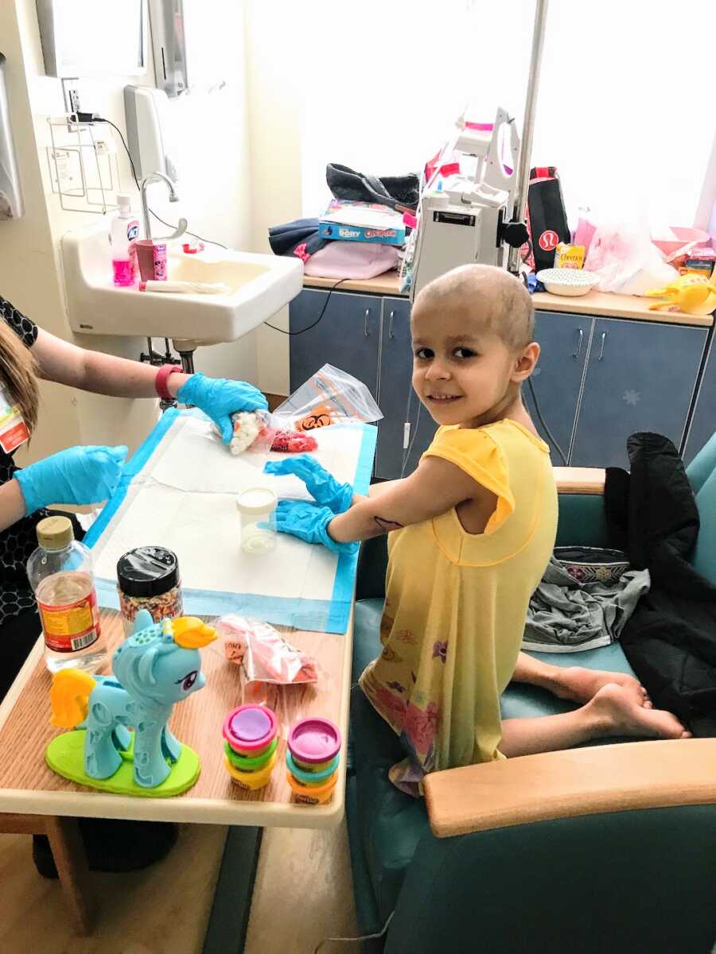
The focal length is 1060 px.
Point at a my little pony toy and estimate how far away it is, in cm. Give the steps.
Location: (134, 697)
Endpoints: (84, 769), (192, 617)
Span in the image = sqrt((192 - 84)^2 + (769 - 617)^2) = 186 px
Physical span: about 20.4 cm
Depth = focal length * physical span / span in the image = 1060 * 20.4 / 186 = 116.3 cm
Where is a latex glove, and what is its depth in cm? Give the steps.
Location: (71, 477)
Endpoints: (21, 490), (123, 463)
Span in the image = sqrt((123 - 21)^2 + (490 - 463)^2) = 106 px
Physical span: about 15.3 cm
Depth = focal length * physical span / span in the image = 1060 * 15.3 / 106 = 153.0 cm
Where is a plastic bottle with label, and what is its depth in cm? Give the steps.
Location: (66, 598)
Endpoints: (51, 518), (81, 668)
Span in the image = sqrt((81 - 51)^2 + (668 - 518)^2) = 153 px
Physical span: about 18.8 cm
Depth = focal length * physical span / span in the image = 1060 * 18.8 / 153 = 130.2 cm
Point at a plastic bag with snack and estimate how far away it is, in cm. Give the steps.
Location: (328, 401)
Endpoints: (274, 411), (371, 394)
Span in the image = sqrt((371 - 274)^2 + (411 - 394)^2) = 98 px
Physical span: about 17.6 cm
Depth = focal length * physical span / span in the image = 1060 * 17.6 / 98 = 190.4 cm
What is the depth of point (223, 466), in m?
1.693
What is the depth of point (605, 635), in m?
1.812
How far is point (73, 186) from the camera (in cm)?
218.5
